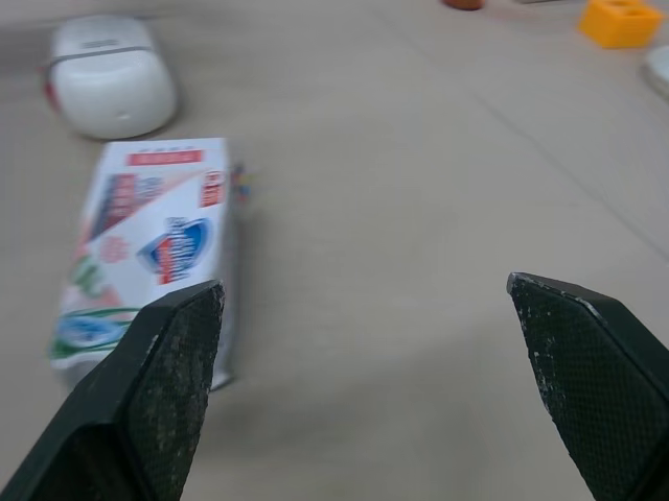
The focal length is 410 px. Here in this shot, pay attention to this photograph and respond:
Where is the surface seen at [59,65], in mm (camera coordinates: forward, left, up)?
(236, 160, 109)

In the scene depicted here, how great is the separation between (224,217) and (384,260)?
75mm

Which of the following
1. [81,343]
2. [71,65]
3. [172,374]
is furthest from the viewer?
[71,65]

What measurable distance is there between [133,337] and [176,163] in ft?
0.45

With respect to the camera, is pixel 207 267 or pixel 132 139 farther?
pixel 132 139

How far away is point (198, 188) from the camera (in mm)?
176

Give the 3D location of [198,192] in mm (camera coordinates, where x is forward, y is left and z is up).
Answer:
(174, 58, 25)

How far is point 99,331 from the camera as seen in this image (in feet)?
0.42

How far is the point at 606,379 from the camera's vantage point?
0.216 ft

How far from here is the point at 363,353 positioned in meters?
0.16

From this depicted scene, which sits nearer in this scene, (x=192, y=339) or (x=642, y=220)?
(x=192, y=339)

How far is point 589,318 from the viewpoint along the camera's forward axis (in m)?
0.07

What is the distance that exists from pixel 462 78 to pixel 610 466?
0.31m

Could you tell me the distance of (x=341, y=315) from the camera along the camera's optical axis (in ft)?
0.56

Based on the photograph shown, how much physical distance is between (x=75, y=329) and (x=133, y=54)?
188 millimetres

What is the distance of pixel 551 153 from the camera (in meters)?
0.25

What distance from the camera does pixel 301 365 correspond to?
0.15m

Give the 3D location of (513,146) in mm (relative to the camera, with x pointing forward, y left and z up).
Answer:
(257, -113, 66)

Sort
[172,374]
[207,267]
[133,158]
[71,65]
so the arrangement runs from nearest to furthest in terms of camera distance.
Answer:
[172,374]
[207,267]
[133,158]
[71,65]

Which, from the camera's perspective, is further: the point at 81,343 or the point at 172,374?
the point at 81,343

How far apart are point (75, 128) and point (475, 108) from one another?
0.26 m

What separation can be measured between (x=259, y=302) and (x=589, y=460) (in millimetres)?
130

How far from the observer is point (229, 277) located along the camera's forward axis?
0.555ft
